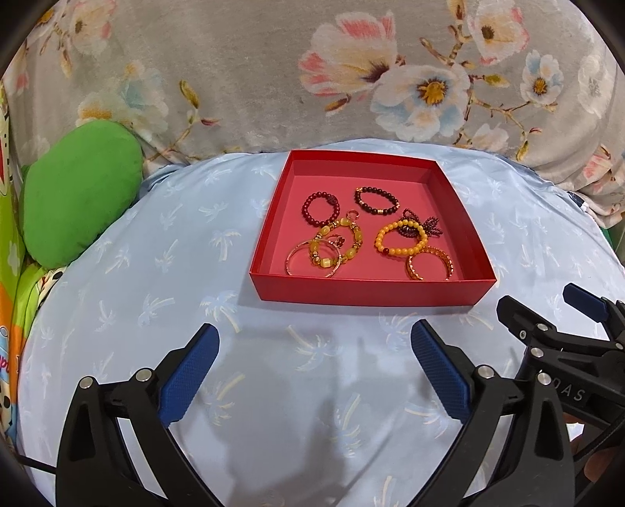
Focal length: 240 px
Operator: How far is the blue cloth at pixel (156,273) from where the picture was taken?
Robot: 26.3 cm
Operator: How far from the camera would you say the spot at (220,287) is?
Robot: 24.9 cm
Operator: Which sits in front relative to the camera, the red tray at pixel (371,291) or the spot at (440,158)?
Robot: The red tray at pixel (371,291)
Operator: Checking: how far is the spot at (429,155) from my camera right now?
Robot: 40.1 cm
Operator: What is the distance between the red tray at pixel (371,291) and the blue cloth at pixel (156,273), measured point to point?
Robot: 26.1 cm
